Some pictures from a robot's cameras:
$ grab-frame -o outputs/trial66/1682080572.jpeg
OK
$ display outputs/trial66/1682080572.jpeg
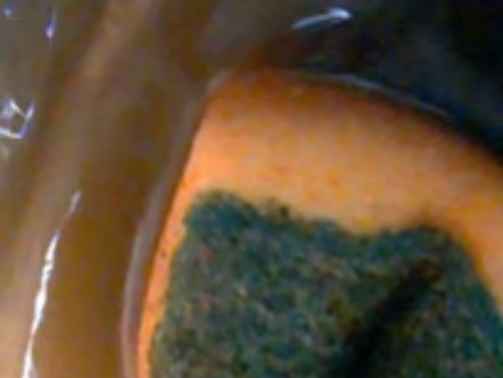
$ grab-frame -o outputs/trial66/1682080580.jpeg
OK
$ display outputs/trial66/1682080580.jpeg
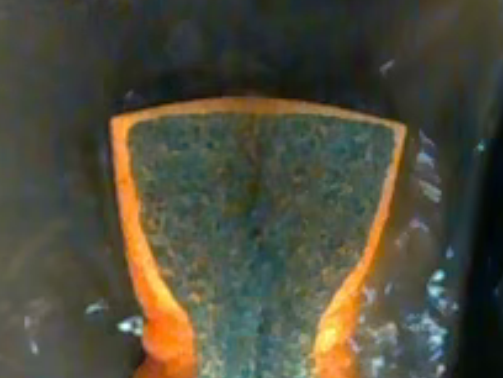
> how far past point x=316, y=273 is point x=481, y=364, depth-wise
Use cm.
Something like 2.8 centimetres.
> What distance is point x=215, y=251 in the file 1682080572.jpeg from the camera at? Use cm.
Maybe 9.1 centimetres.
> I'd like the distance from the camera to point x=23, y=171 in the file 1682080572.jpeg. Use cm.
Close to 9.7 centimetres.
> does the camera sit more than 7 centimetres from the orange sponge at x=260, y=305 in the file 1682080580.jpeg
Yes
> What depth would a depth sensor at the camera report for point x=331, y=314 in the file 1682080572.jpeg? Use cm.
It's about 9.2 centimetres away.
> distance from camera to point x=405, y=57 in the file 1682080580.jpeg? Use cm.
It's about 16.6 centimetres away.
